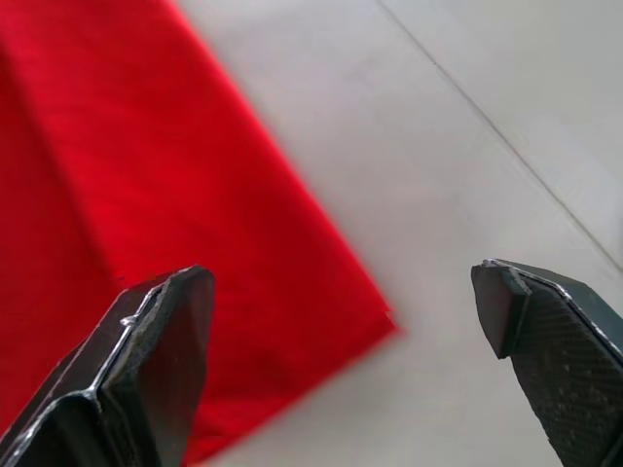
The surface at column 374, row 311 is further than the surface at column 57, row 391 by how much, in centimetres? 7.3 centimeters.
The surface at column 362, row 29 is further than the surface at column 596, row 249 by how much, in centimetres? 2.7 centimeters.
Next, the distance between the surface at column 346, row 214 and the surface at column 596, row 249. (in centimetres) 9.8 centimeters.
Where along the depth axis is the surface at column 296, row 118, counting from the camera, in centimetres? 15.7 centimeters.
What's the camera's distance to the surface at column 361, row 154, in centimetres? 15.3 centimeters.
How far away does the surface at column 346, row 214 sit from the point where this was shot, in centimetres? 14.3 centimeters.
